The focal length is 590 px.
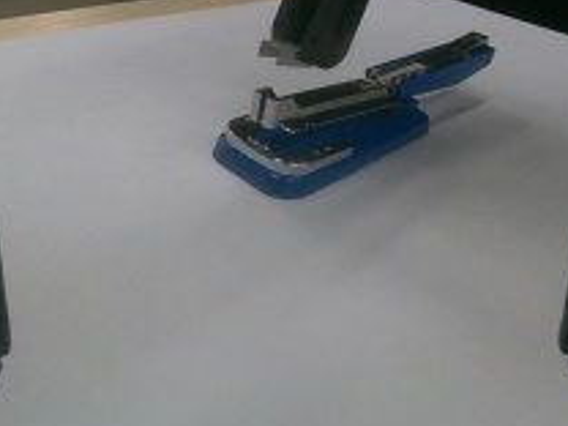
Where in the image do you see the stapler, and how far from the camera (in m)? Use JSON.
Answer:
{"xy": [326, 129], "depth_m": 0.302}

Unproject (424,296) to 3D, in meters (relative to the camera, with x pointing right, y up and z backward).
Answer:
(0.054, -0.033, -0.241)

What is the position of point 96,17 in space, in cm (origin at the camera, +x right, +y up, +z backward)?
(-14.6, 15.2, -44.6)

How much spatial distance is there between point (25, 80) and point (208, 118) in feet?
0.374

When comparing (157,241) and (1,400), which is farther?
(157,241)

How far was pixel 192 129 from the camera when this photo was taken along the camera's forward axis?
0.323m

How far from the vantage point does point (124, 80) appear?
1.188 ft

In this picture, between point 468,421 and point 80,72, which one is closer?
point 468,421

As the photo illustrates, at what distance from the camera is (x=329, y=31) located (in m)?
0.266

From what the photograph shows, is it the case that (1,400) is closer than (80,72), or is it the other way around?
(1,400)

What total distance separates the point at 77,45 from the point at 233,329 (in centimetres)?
27.4

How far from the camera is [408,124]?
34.6 cm

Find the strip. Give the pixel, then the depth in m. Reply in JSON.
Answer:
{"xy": [277, 50], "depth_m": 0.278}

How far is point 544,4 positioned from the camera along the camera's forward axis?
912 millimetres

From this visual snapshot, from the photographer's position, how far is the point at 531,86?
462 mm

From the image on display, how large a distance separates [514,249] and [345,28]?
0.410 feet

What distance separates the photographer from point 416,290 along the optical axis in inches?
9.54

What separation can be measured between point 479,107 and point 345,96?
14.1 centimetres

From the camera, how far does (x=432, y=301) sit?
23.9cm
